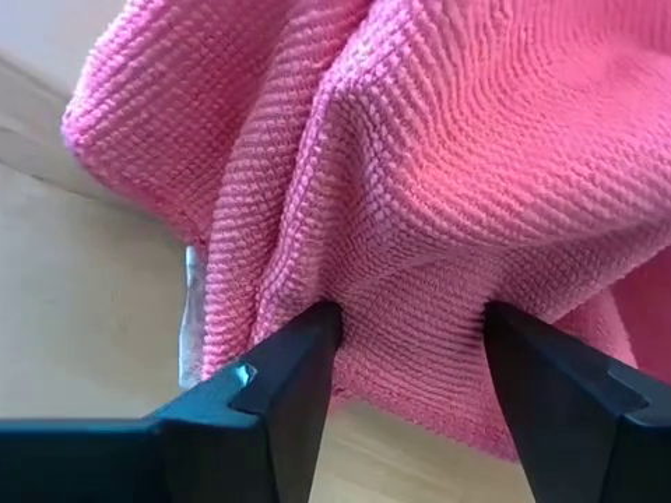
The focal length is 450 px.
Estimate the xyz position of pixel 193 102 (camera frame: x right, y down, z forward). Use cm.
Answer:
(-2.5, -2.6, 8.2)

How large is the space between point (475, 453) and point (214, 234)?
0.09m

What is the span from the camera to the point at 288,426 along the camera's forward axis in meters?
0.07

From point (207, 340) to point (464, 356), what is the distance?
0.180ft

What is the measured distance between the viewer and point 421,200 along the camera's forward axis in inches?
2.83

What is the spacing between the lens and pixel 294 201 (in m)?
0.08

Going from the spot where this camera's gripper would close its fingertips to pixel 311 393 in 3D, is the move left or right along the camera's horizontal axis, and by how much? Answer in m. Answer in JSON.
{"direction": "left", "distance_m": 0.024}

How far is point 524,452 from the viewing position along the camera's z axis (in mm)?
84

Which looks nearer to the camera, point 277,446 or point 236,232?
point 277,446

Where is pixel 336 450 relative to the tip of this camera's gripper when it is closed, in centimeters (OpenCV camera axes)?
(-2.0, 3.2, 0.8)

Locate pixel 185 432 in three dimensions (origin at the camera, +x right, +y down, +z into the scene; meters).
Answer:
(-0.012, 0.015, 0.038)

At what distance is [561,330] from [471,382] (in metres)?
0.02

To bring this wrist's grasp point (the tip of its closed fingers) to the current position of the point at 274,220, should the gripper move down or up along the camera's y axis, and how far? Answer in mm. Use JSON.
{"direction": "up", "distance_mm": 24}

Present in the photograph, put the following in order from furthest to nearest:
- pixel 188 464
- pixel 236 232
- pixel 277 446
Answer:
pixel 236 232 > pixel 277 446 > pixel 188 464

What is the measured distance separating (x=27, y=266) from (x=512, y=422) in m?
0.11

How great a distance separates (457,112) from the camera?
2.82 inches

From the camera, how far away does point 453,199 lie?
0.07 meters

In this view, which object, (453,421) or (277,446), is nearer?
(277,446)

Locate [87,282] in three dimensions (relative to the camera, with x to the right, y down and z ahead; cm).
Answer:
(-5.3, 0.7, 10.3)

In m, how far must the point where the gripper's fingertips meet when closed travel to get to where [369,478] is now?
0.04

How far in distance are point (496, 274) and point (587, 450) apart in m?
0.04

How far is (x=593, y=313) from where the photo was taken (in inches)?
3.74

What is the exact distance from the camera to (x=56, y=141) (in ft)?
0.32

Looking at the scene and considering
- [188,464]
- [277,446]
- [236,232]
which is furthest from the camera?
[236,232]

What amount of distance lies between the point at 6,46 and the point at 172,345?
6.8 cm

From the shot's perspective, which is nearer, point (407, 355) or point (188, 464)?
point (188, 464)

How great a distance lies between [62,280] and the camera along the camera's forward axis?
4.04 inches
